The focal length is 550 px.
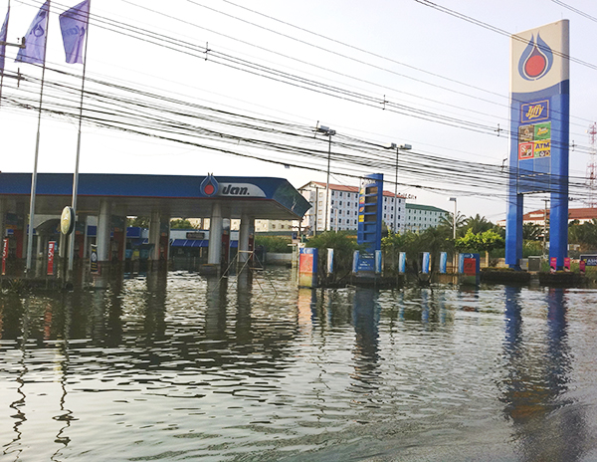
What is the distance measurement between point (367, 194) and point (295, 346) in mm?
25133

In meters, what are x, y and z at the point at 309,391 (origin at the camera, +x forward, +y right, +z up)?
(8.06, 0.17, -2.34)

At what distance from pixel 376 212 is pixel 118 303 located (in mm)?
19798

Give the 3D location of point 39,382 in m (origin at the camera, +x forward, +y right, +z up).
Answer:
(7.94, -3.72, -2.18)

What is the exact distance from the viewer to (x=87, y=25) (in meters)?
24.2

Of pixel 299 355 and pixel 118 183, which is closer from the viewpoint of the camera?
pixel 299 355

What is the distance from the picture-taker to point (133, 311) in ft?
55.6

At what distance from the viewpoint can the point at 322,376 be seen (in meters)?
9.02

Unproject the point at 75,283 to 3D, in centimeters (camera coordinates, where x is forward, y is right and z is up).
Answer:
(2670, -1077, -252)

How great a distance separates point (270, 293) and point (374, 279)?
10212 millimetres

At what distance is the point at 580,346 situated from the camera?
43.6 ft

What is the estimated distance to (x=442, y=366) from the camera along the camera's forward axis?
10148mm

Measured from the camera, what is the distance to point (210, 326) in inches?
565

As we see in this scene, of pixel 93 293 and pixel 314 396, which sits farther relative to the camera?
pixel 93 293

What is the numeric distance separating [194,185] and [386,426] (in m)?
32.4

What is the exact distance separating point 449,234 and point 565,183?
1315cm

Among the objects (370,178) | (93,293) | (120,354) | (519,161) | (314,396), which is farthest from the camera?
(519,161)

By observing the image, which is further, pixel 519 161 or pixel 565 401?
pixel 519 161

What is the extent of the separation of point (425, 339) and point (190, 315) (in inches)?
275

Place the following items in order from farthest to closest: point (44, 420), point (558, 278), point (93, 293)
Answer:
point (558, 278), point (93, 293), point (44, 420)

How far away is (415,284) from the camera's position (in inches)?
1499

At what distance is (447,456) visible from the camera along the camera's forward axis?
5523mm

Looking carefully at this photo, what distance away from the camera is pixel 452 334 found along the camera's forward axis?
573 inches
